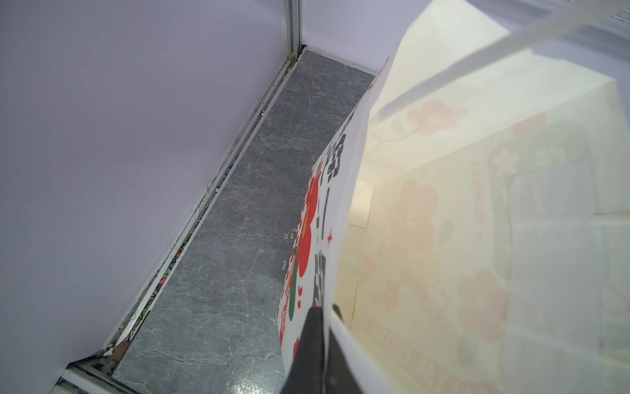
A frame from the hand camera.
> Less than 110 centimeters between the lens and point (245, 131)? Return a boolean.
true
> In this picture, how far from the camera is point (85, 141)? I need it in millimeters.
224 millimeters
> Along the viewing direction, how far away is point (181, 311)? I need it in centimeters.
35.4 centimeters
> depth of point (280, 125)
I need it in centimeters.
48.8 centimeters
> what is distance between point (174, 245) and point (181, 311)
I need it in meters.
0.118 meters
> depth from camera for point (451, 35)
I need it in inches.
3.6 inches
